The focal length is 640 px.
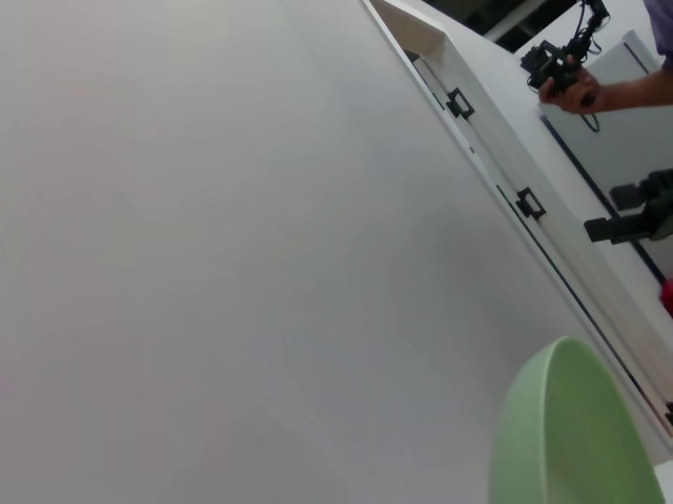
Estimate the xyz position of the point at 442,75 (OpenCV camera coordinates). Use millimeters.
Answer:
(491, -785, 2806)

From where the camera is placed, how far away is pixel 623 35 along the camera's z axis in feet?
11.28

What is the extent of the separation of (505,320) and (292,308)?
637mm

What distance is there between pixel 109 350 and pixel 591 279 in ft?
7.47

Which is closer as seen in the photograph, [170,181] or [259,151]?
[170,181]

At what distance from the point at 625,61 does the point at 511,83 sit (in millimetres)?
607

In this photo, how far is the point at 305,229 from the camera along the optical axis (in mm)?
880

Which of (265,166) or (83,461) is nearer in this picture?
(83,461)

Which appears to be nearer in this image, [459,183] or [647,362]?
[459,183]

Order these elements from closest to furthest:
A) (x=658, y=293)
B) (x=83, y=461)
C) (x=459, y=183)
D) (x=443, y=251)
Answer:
(x=83, y=461)
(x=443, y=251)
(x=459, y=183)
(x=658, y=293)

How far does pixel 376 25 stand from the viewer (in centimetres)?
190.0

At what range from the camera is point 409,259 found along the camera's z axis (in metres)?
1.08

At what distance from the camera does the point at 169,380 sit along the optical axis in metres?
0.55

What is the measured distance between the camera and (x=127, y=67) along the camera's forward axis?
0.80 metres

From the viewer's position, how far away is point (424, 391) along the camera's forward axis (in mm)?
854

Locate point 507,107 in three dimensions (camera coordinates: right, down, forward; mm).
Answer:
(779, -647, 2825)

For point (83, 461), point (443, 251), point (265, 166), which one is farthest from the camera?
point (443, 251)

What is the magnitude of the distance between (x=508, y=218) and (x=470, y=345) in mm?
759

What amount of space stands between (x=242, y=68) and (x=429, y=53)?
6.355ft

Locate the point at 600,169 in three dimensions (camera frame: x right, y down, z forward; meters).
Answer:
(1.434, -0.451, 3.415)

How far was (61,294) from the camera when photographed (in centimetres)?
52.7

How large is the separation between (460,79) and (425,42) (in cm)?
22.7

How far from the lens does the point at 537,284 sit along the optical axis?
1564 mm
